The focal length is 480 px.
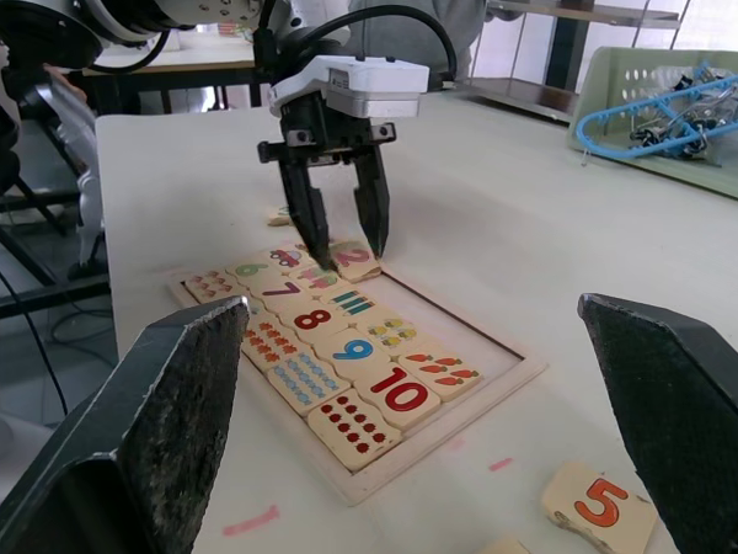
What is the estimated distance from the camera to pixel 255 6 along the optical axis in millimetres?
293

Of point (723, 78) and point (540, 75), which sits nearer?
point (723, 78)

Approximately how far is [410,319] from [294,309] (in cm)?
6.7

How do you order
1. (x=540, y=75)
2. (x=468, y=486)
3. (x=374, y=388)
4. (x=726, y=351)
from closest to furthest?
(x=726, y=351) → (x=468, y=486) → (x=374, y=388) → (x=540, y=75)

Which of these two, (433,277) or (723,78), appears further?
(723,78)

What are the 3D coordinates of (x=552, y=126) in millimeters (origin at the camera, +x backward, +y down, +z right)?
(-680, -213, 260)

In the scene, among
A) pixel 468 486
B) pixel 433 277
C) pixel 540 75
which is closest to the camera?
pixel 468 486

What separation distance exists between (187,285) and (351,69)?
16.5 centimetres

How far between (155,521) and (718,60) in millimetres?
830

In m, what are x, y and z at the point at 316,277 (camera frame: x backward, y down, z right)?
(-0.309, 0.001, -0.034)

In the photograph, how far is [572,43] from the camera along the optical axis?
0.93 meters

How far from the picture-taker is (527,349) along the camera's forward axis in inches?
10.04

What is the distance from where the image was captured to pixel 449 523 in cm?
17.2

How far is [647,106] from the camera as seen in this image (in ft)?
1.79

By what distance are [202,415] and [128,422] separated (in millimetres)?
20

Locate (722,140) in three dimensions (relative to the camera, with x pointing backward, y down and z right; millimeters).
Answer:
(-514, -147, 381)

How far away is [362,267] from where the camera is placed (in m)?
0.32

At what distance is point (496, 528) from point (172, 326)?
148 millimetres

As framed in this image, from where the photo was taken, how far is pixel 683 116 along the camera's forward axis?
53.3 centimetres

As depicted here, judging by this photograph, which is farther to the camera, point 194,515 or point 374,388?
point 374,388

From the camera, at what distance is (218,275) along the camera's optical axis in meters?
0.31

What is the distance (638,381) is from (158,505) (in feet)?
0.25

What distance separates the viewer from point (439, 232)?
0.38 metres
